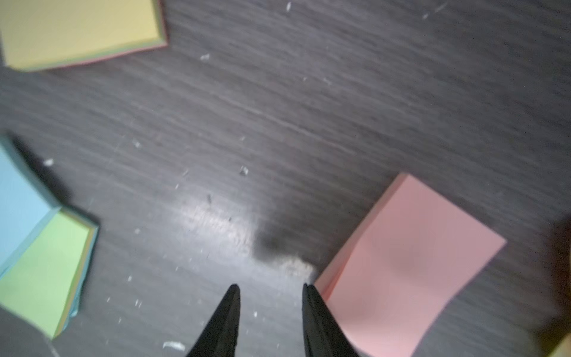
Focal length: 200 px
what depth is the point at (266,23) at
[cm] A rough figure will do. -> 9 cm
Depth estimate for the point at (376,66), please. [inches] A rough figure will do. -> 3 in
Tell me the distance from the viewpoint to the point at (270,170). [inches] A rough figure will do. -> 4 in
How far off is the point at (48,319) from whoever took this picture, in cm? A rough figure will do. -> 13 cm
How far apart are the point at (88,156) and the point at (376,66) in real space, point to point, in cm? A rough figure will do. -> 15 cm
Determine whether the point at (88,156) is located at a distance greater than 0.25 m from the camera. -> no
